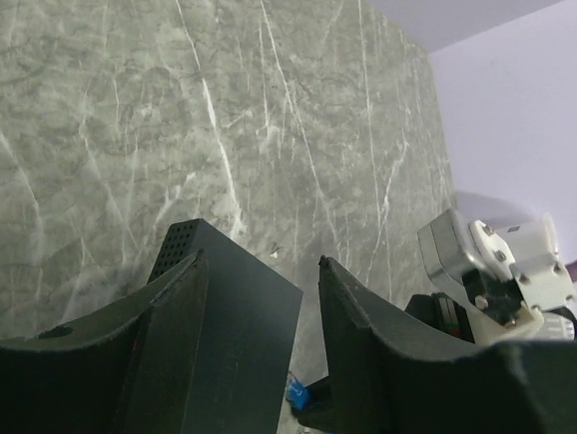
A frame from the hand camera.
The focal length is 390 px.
Operator: distance from camera to pixel x=234, y=207?
Options: 0.169 metres | 0.259 metres | 0.399 metres | 0.109 metres
Robot: 0.259 metres
Operator: Depth to pixel x=173, y=290, please.
Options: 0.166 metres | 0.064 metres | 0.267 metres | 0.103 metres
Robot: 0.103 metres
Operator: Between pixel x=564, y=280 and pixel x=242, y=395, which is at greater depth?
Options: pixel x=564, y=280 | pixel x=242, y=395
Robot: pixel x=242, y=395
Operator: Given 0.4 metres, is pixel x=84, y=14 nearer the camera than that?
Options: No | Yes
Robot: Yes
Operator: What's the distance from my viewpoint to pixel x=12, y=266?
Options: 0.071 metres | 0.034 metres | 0.016 metres | 0.151 metres
Robot: 0.151 metres
